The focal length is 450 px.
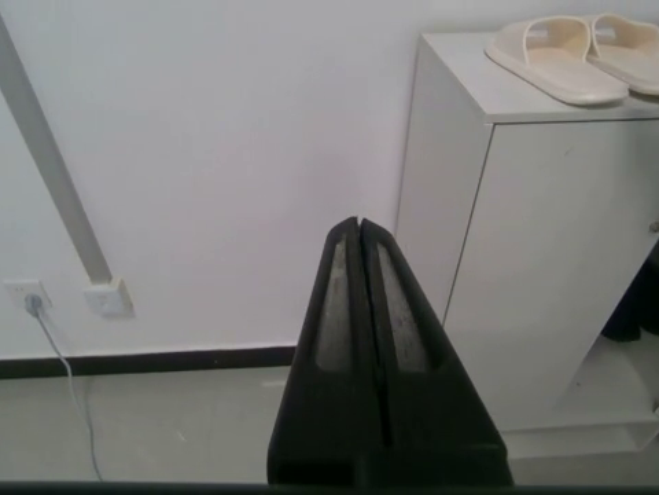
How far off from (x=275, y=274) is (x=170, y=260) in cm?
17.6

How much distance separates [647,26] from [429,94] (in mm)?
221

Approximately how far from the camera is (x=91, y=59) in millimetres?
543

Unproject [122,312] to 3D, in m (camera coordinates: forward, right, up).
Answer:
(0.794, -0.375, -0.118)

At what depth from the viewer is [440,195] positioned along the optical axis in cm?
51.4

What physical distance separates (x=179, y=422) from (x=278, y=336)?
0.818ft

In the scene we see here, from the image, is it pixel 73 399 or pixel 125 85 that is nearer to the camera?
pixel 125 85

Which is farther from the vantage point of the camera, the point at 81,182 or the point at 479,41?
the point at 81,182

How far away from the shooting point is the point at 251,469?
0.80 meters

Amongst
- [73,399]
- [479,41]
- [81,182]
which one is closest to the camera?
[479,41]

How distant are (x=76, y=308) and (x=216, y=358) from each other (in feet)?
0.89

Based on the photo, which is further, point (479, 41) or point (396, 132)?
point (396, 132)

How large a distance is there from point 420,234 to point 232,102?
0.31 meters

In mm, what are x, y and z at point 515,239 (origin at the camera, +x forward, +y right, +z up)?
(461, 190, 8)

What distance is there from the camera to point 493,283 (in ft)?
1.64

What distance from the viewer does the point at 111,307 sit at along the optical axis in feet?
2.50

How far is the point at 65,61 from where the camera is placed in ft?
1.77

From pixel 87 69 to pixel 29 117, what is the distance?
0.10m

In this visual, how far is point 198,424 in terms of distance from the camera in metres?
0.84

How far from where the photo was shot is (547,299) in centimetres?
53.4

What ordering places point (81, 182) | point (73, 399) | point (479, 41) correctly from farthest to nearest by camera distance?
point (73, 399) → point (81, 182) → point (479, 41)

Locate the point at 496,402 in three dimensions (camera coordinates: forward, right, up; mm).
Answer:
(694, 258, -241)

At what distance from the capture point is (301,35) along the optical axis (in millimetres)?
556
